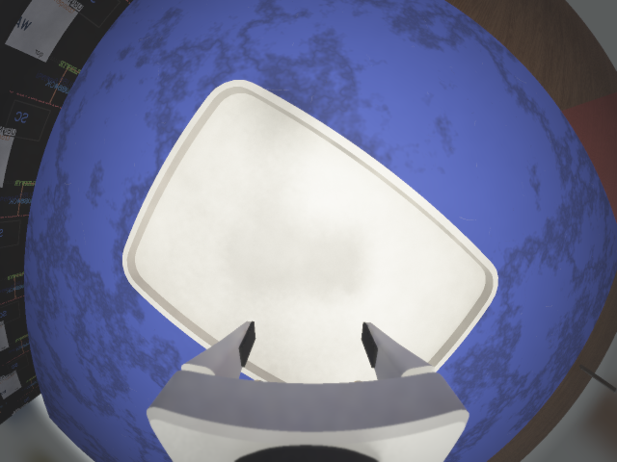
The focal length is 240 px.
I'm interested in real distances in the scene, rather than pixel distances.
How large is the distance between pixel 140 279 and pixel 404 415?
23.4 centimetres

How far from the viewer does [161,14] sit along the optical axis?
0.546ft

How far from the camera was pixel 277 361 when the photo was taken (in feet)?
0.642

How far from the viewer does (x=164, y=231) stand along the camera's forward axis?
0.187 meters

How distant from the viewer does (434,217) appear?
0.167 meters

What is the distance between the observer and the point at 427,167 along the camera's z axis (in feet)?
0.587

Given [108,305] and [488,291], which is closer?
[488,291]

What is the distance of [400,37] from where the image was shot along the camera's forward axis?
6.54 inches

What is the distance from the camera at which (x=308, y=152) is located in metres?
0.178

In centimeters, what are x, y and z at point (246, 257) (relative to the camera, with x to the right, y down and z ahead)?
(-4.9, 2.1, 18.7)

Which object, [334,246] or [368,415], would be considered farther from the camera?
[334,246]

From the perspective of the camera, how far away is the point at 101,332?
0.677ft

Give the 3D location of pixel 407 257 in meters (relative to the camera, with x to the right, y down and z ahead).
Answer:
(0.080, 0.021, 0.183)

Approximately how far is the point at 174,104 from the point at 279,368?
263 millimetres

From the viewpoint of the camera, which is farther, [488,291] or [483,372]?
[483,372]

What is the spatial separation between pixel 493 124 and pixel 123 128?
371mm

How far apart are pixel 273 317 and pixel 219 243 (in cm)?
7.5
